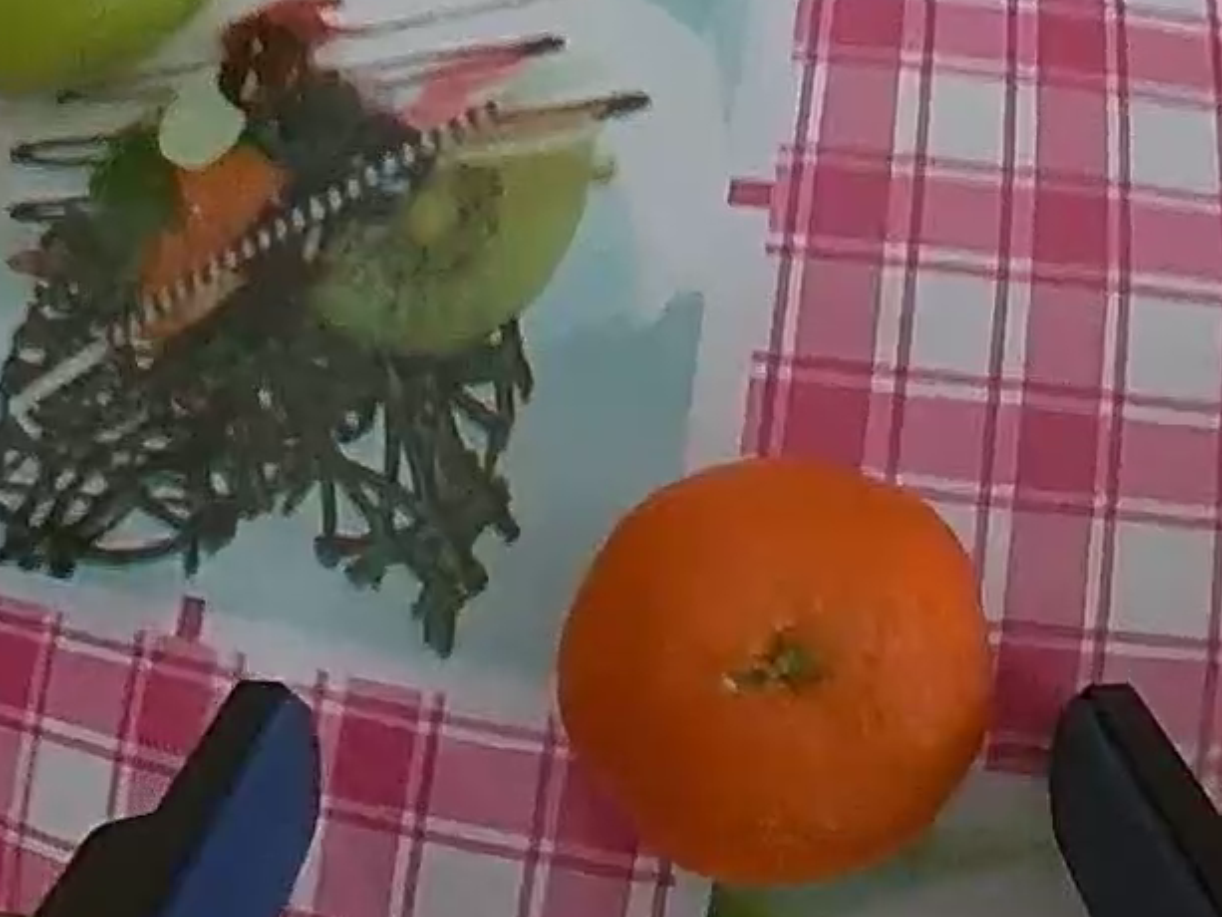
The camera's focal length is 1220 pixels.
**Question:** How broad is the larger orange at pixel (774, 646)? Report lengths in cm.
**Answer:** 3.7 cm

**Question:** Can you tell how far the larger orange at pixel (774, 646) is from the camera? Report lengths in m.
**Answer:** 0.096 m

